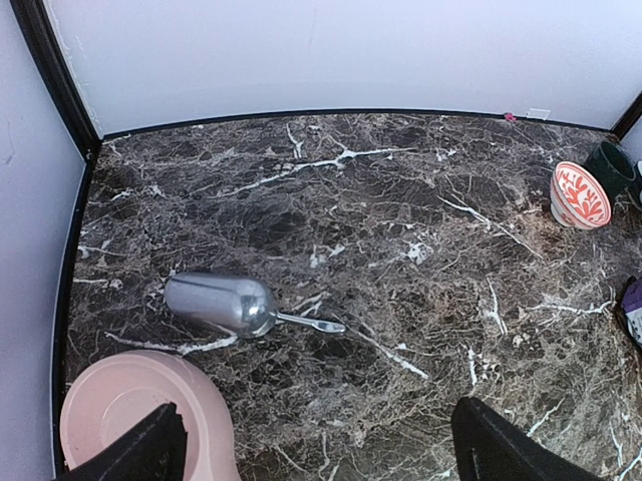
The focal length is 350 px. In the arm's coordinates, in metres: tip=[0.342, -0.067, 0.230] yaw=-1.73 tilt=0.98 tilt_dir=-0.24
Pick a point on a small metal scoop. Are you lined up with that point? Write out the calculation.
Small metal scoop: pixel (228, 303)
Spot straight below the gripper: (294, 430)
Offset right in the picture ≈ -0.061 m
Offset up in the picture ≈ 0.110 m
Picture right, in the arm's axes = (cos(yaw), sin(yaw)) = (cos(-1.73), sin(-1.73)) = (-0.159, -0.987)
Picture up, in the arm's axes = (-sin(yaw), cos(yaw)) = (0.987, -0.159)
Move = offset right * picture right + offset up * picture up = -0.061 * (-0.159, -0.987) + 0.110 * (0.987, -0.159) = (0.118, 0.043) m
Target = tip + move = (0.342, -0.067) + (0.118, 0.043) = (0.460, -0.024) m
Length of the move = sqrt(0.118^2 + 0.043^2) = 0.126 m
Lined up (within 0.02 m)? 0.126 >= 0.02, so no
